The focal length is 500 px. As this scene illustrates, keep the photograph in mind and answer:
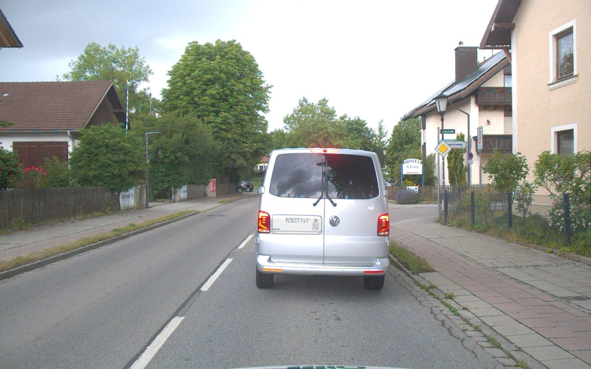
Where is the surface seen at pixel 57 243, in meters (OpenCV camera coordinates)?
(-5.66, 1.37, 11.58)

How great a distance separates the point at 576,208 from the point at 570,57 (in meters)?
7.02

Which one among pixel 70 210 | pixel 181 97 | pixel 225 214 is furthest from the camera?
pixel 181 97

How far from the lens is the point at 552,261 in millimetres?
8938

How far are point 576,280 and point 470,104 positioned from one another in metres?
29.1

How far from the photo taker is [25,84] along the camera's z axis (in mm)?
39840

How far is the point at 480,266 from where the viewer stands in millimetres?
8782

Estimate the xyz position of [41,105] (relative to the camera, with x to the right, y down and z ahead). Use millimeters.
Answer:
(-19415, -5455, 37216)

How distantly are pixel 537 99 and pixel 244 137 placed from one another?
1296 inches

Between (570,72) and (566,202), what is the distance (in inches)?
252

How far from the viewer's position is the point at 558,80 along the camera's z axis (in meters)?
15.1

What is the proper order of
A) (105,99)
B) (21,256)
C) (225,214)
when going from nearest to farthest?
1. (21,256)
2. (225,214)
3. (105,99)

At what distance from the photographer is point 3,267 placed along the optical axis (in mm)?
8104

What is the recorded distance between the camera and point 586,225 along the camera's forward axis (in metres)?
9.78

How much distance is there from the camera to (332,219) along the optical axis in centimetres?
642

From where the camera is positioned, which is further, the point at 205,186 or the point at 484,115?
the point at 205,186

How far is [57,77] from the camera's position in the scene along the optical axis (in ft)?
148

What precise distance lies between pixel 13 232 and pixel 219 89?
3384 cm

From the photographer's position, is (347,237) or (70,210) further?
(70,210)

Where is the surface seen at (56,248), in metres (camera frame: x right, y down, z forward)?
(-4.98, 1.31, 10.14)

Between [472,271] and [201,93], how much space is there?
132ft

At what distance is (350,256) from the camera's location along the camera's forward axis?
639 cm

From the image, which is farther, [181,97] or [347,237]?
[181,97]
